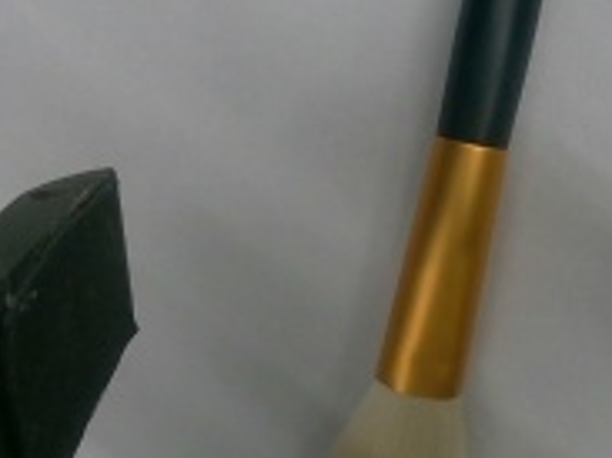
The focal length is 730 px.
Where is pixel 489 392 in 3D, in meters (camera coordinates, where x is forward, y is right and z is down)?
(0.140, 0.036, 0.032)

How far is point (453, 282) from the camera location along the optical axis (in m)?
0.126

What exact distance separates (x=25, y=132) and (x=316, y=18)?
6.2 cm

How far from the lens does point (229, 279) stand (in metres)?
0.145

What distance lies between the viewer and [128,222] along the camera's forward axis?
0.147 metres

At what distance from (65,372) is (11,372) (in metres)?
0.013

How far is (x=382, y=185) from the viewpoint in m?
0.136

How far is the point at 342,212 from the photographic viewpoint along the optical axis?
0.138 metres

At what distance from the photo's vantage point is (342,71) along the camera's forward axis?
13.3cm

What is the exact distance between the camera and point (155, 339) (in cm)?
15.1

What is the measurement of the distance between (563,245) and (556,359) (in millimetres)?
22

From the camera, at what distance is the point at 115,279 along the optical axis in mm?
100

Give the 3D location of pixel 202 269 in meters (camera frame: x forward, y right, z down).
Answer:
(0.146, -0.020, 0.008)

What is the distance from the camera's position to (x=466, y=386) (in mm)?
140

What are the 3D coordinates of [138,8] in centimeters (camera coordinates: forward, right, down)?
(13.7, -3.1, -4.1)

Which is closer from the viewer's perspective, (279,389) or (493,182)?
(493,182)

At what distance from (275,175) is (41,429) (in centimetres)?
7.3

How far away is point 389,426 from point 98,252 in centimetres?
6.4

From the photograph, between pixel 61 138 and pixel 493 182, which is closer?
pixel 493 182

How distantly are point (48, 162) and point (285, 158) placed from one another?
48 mm
